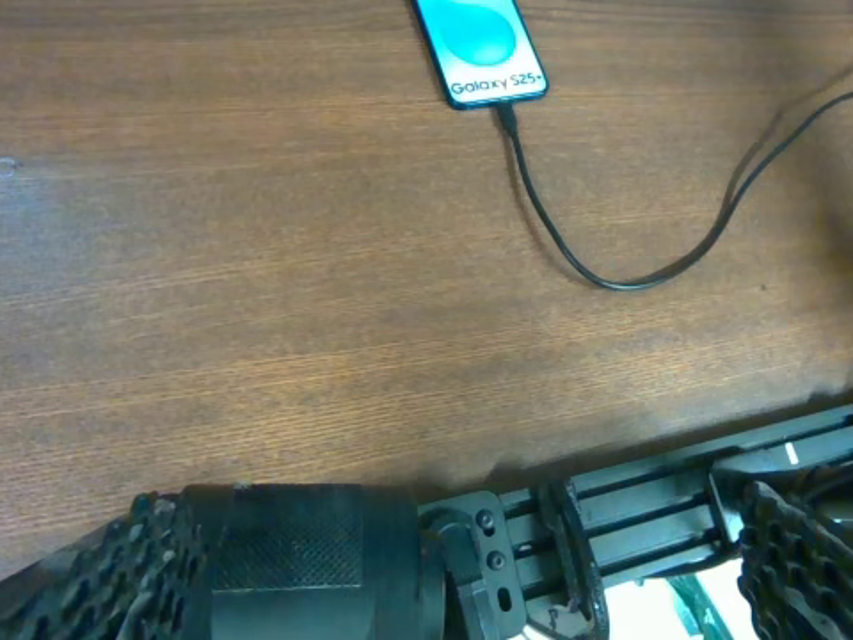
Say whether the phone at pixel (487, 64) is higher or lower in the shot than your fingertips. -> Higher
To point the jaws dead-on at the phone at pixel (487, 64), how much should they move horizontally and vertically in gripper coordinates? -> 0.8 cm right and 5.6 cm up
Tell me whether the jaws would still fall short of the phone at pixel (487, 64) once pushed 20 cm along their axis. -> Yes
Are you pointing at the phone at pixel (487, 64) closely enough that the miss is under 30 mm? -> No
